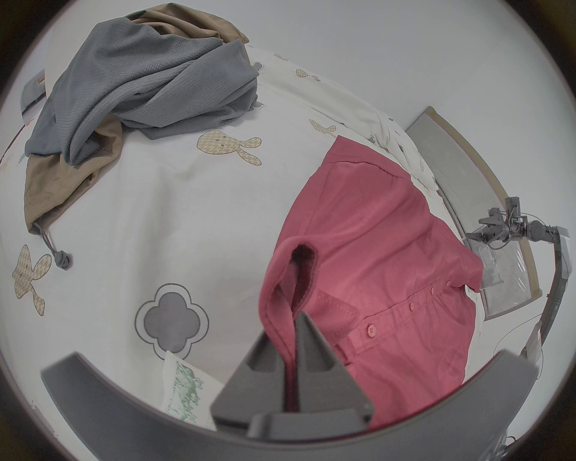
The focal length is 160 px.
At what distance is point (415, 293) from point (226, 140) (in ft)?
1.02

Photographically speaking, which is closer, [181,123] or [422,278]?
[181,123]

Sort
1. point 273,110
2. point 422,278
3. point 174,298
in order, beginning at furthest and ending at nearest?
point 273,110, point 422,278, point 174,298

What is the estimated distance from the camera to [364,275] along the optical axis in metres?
0.14

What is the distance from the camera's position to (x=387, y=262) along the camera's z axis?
6.15 inches

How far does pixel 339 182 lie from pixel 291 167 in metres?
0.07

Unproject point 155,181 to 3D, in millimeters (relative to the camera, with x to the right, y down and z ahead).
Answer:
(-113, -42, 103)

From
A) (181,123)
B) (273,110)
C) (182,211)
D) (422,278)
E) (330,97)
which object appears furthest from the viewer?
(330,97)

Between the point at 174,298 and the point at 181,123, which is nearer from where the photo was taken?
the point at 174,298

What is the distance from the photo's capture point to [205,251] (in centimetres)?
10.4

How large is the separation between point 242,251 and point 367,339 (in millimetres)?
133

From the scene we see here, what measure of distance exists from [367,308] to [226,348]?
0.12 m

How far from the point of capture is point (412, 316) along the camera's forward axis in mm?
143

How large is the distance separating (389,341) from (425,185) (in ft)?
2.53

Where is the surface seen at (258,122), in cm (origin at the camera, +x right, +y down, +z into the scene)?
(-4.8, -17.6, 21.6)

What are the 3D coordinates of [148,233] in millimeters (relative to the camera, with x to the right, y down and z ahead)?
(-100, 1, 87)

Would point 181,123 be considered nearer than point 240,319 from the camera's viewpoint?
No

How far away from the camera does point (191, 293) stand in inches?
3.47

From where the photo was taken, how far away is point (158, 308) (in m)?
0.07

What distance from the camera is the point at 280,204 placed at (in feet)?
0.51

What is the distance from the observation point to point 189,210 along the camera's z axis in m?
0.11

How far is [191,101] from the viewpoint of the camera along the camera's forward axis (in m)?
0.11

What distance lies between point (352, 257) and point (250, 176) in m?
0.13
